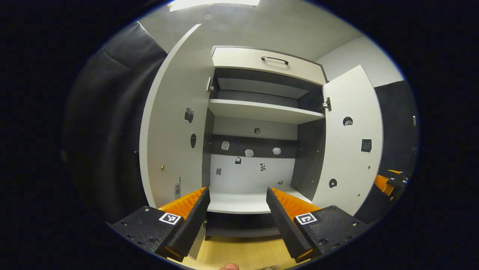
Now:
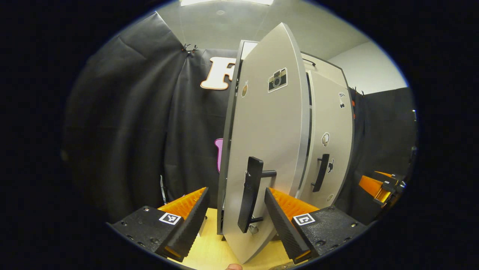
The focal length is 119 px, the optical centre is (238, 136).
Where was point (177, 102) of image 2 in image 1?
hidden
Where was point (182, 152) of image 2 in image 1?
hidden
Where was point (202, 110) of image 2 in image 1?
hidden
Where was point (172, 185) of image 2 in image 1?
hidden
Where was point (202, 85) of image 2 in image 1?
hidden
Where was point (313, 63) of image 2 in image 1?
[286, 62]
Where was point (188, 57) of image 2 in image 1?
hidden
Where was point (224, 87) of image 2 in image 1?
hidden
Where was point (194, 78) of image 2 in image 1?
hidden
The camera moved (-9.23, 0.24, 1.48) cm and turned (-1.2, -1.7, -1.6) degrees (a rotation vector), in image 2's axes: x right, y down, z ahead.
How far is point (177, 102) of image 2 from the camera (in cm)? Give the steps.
In image 1: hidden, so can't triangulate
Depth: about 59.5 cm
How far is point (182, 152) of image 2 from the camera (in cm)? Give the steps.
In image 1: hidden, so can't triangulate
Depth: about 63.3 cm
